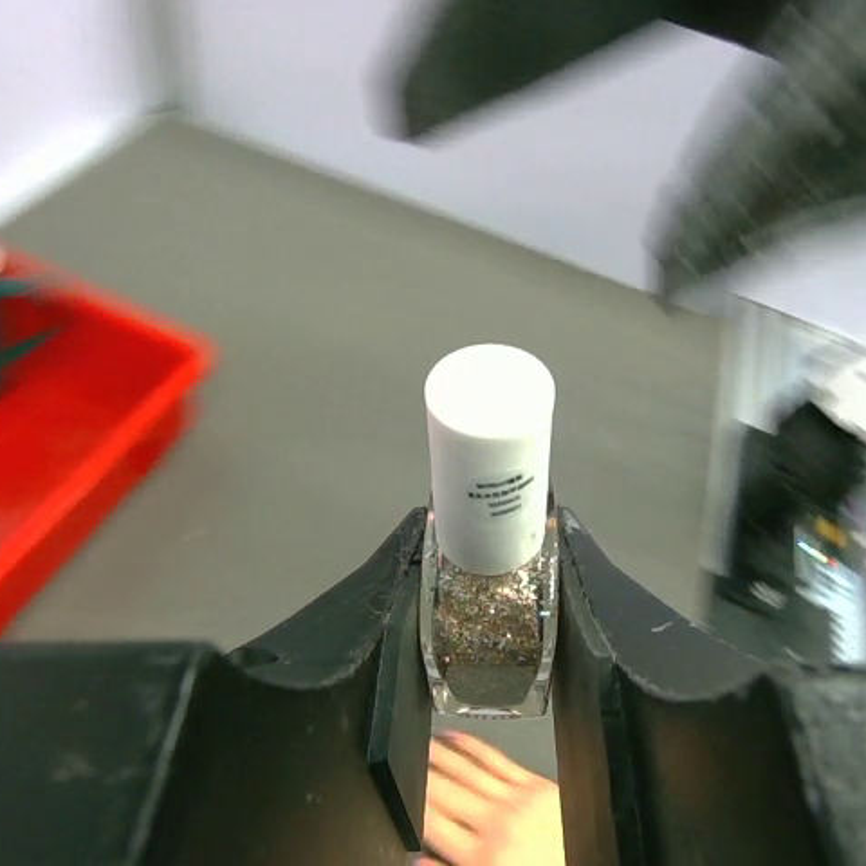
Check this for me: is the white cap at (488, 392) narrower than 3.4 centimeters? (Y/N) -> Y.
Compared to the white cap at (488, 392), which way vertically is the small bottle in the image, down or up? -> Down.
